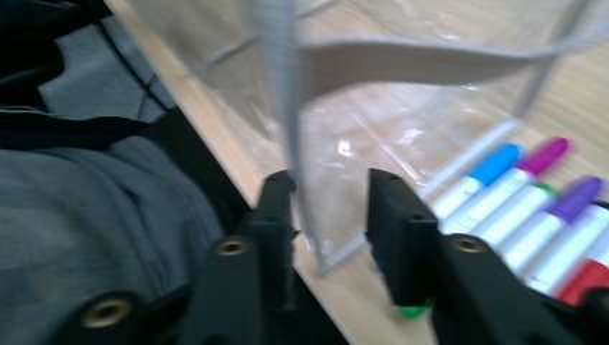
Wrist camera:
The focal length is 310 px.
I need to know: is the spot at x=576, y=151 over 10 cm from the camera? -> Yes.
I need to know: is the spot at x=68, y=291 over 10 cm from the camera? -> Yes.
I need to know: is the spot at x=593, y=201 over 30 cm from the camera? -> No.
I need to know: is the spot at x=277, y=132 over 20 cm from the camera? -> Yes.
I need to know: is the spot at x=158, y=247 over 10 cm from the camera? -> Yes.
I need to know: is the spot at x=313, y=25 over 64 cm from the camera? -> No.
